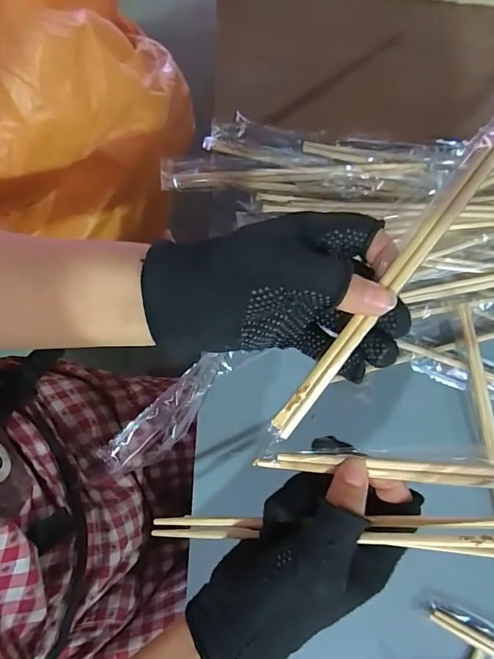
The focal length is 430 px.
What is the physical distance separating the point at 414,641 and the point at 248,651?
0.208 metres

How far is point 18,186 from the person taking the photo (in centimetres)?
41.8

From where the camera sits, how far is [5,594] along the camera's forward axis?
24.5 cm

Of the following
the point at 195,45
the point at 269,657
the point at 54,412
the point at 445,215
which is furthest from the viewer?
the point at 195,45

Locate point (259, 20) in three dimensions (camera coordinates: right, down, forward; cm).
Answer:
(0.9, -21.9, 34.3)

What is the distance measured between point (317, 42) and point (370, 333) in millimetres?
242

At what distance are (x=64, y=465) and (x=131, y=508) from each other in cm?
7.9

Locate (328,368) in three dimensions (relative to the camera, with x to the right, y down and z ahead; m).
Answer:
(0.046, 0.024, 0.244)

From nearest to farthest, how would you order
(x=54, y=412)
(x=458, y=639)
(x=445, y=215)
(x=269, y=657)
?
(x=269, y=657) → (x=445, y=215) → (x=458, y=639) → (x=54, y=412)

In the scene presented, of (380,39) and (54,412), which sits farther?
(54,412)

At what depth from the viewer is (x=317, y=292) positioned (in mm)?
225

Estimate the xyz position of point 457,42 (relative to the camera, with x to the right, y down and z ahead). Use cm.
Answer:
(15.8, -21.1, 35.9)

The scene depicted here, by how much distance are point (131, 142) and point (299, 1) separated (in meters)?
0.244

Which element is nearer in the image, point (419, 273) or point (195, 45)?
point (419, 273)

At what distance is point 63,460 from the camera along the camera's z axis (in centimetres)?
38.6

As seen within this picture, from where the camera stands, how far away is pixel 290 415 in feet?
0.805

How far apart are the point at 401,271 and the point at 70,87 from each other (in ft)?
1.075

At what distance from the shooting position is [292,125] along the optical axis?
1.402 ft

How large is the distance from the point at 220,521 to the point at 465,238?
32.6cm

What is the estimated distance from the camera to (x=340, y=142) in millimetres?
444

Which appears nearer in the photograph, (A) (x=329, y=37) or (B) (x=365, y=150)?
(A) (x=329, y=37)

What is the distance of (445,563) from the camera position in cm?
34.5

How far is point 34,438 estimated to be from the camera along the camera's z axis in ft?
1.241
